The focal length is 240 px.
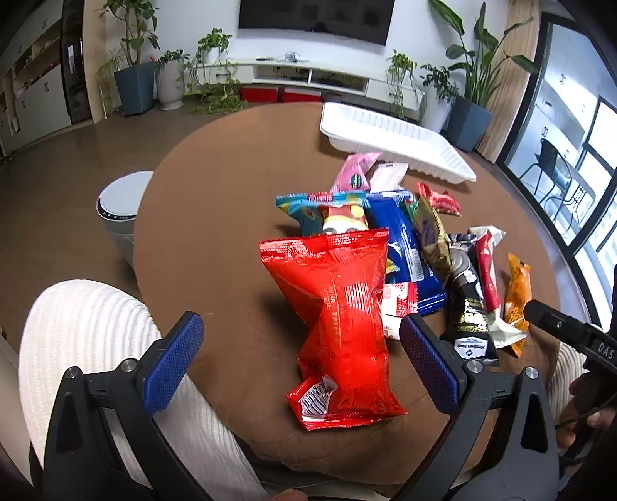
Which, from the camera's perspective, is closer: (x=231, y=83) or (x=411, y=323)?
(x=411, y=323)

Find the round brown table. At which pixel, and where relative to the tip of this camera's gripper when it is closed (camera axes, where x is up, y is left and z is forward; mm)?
(216, 216), offset (62, 71, 60)

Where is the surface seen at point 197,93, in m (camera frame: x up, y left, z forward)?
(1.296, 0.859, 1.527)

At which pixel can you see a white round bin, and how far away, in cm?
(120, 204), 42.5 cm

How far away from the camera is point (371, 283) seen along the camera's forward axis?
0.355 ft

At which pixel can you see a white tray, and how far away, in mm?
(397, 135), 397 mm

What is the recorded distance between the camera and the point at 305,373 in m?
0.112

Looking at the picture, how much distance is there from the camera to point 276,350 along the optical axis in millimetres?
129

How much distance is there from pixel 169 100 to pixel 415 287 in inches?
88.63

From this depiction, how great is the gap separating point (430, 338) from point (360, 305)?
0.113 feet

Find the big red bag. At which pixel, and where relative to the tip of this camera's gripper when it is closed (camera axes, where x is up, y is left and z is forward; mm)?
(339,301), offset (12, -17, -30)

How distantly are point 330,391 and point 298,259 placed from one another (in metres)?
0.068

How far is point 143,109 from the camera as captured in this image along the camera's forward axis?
58.89 inches

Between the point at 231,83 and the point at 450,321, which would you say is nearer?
the point at 450,321

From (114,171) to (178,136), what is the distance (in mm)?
483

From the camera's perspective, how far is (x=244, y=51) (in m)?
1.461

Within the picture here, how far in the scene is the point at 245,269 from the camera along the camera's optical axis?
0.161 meters

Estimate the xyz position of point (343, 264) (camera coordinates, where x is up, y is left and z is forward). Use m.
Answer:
(-0.008, -0.021, 0.115)

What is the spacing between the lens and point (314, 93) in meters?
1.693

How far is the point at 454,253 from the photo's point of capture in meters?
0.170
